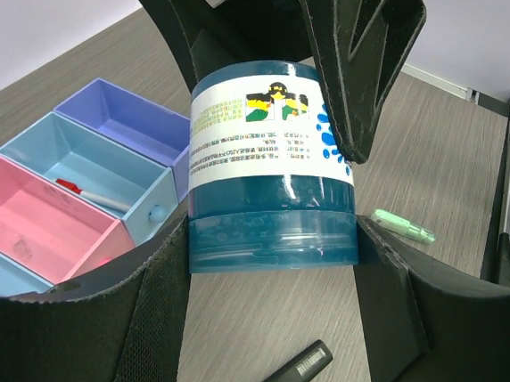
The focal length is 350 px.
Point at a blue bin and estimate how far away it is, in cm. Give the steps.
Position in the image: (56, 147)
Edges: (32, 124), (167, 217)
Apparent span = √((167 - 32)² + (217 - 124)²) = 164 px
Physical span ≈ 18.3 cm
Distance from the camera = focal length · physical span / apparent span = 350 · 18.3 / 164 = 39.1 cm
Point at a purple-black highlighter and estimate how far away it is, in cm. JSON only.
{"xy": [292, 377], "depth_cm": 33.2}
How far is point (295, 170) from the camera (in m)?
0.11
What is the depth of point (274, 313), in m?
0.38
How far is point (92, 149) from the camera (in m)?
0.42
